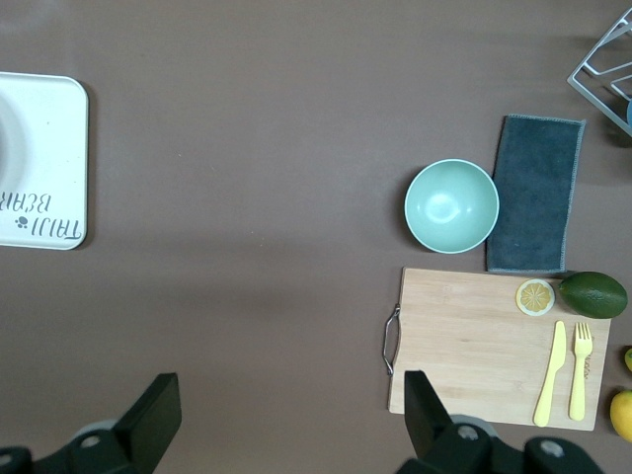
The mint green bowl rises 4.2 cm from the tabletop.
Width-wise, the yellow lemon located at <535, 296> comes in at 5.7 cm.
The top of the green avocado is 7.4 cm above the tabletop.
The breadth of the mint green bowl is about 12.8 cm.
